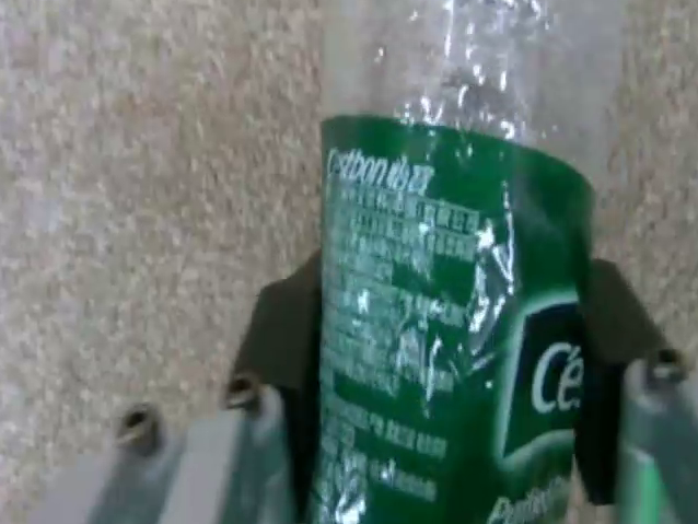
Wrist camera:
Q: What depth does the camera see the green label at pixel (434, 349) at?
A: Depth: 7.9 centimetres.
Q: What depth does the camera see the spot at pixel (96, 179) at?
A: Depth: 15.0 centimetres.
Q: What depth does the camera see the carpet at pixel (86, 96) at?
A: Depth: 15.0 centimetres.
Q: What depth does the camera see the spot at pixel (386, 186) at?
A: Depth: 8.2 centimetres.
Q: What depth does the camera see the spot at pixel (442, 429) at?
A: Depth: 7.9 centimetres.
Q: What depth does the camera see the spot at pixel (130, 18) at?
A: Depth: 14.6 centimetres.
